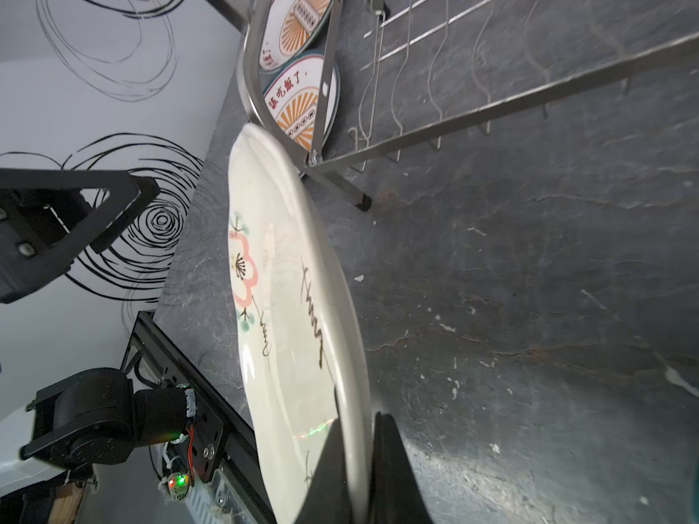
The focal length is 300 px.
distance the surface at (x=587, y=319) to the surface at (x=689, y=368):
4.5 centimetres
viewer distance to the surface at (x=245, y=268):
19.7 centimetres
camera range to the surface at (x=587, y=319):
17.6 centimetres
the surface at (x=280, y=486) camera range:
17.1 centimetres
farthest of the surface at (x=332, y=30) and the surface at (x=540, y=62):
the surface at (x=332, y=30)
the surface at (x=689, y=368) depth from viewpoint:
14.6 centimetres
